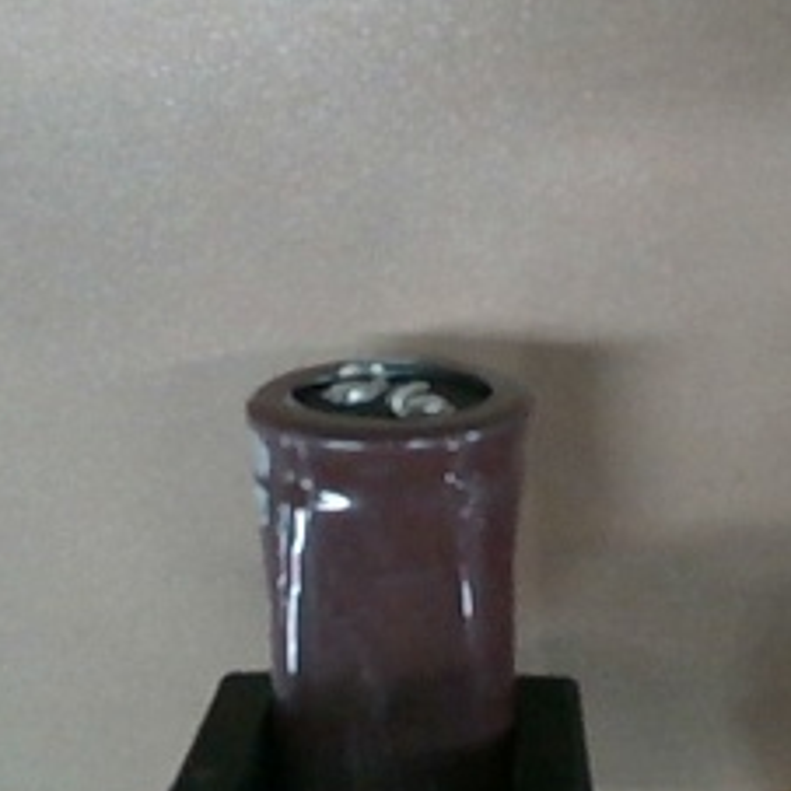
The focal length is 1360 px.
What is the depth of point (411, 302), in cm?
16.8
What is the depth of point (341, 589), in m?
0.138
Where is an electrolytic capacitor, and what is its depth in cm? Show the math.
Pixel: (386, 456)
Edges: (274, 672), (512, 672)
Size in the image = 512 − 274 = 238 px
Actual size ≈ 2.5 cm
Depth = focal length × actual size / size in the image = 1360 × 2.5 / 238 = 14.3 cm
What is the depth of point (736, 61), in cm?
15.3
